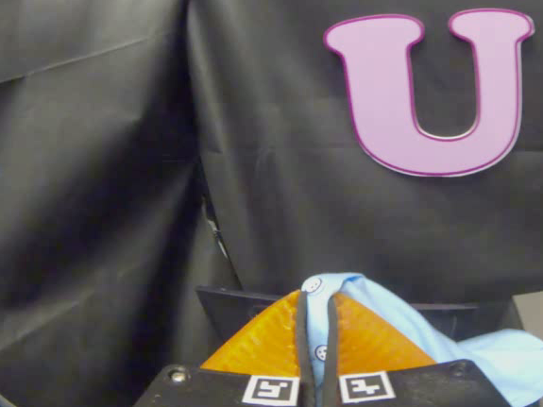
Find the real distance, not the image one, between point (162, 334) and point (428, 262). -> 48.2 cm
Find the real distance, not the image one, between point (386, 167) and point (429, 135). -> 8.6 cm
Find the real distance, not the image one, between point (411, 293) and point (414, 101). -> 39.0 cm
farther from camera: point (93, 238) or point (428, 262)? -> point (428, 262)
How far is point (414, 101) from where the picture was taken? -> 37.5 cm
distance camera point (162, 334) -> 47.7 cm
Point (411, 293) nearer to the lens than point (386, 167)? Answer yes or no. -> no
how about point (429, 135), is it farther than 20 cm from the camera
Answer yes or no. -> yes
